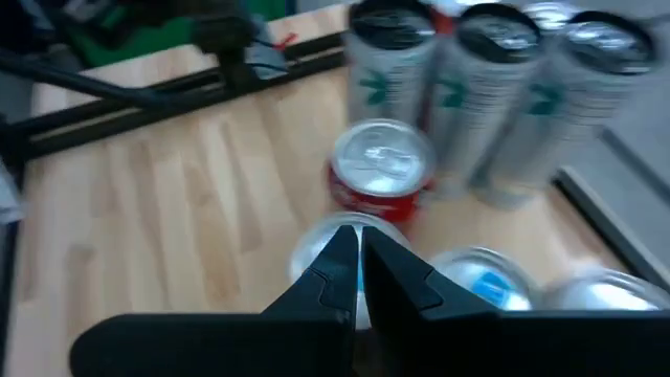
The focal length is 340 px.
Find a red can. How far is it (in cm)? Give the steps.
Position in the image: (382, 158)
Opposite edges: (333, 152), (431, 182)
Apparent size = √((431 - 333)² + (182 - 152)²) = 102 px
Physical size ≈ 5.7 cm
Distance from the camera = focal length × physical size / apparent size = 340 × 5.7 / 102 = 19.0 cm
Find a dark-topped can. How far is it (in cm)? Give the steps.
Position in the image: (389, 37)
Opposite edges: (349, 62), (428, 62)
Apparent size = 428 - 349 = 79 px
Physical size ≈ 4.8 cm
Distance from the camera = focal length × physical size / apparent size = 340 × 4.8 / 79 = 20.7 cm
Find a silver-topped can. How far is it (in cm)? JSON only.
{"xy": [477, 267], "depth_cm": 14.7}
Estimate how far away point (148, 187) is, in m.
0.506
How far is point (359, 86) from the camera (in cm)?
21.8
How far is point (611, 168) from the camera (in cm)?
145.6
